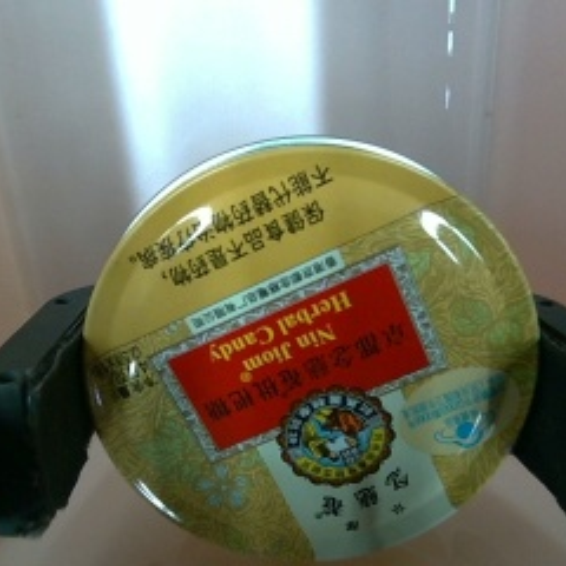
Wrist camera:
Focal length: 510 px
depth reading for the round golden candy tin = 6.8cm.
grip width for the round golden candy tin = 6.2cm.
